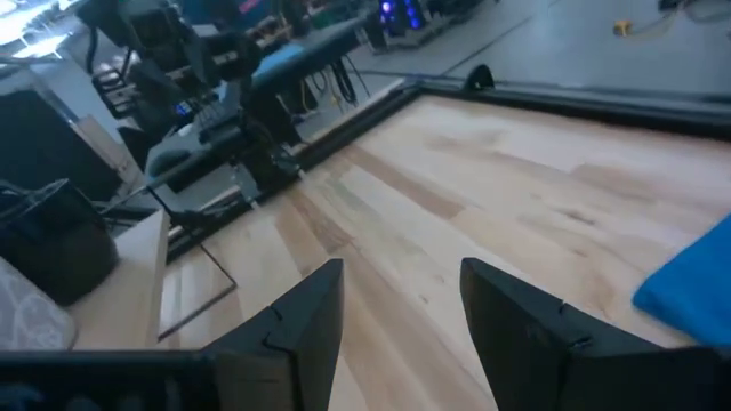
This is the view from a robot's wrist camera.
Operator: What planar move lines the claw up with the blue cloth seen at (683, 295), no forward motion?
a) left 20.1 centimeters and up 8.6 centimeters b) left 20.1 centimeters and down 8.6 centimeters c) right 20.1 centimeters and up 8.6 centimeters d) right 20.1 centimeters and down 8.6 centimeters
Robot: d
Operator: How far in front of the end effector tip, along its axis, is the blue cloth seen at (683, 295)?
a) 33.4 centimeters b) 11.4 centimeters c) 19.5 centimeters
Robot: b
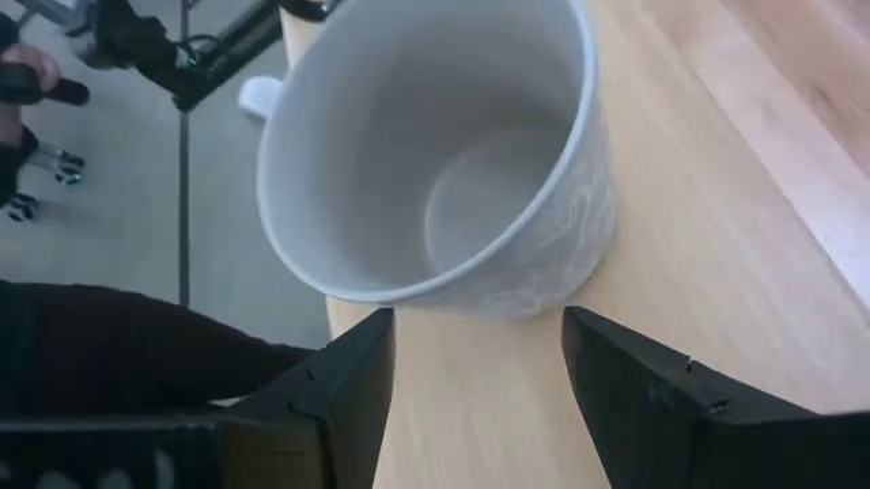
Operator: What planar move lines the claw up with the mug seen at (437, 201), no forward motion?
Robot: Left 1.0 centimeters and up 0.9 centimeters.
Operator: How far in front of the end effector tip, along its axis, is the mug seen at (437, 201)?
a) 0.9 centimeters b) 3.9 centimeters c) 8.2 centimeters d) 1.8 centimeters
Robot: c
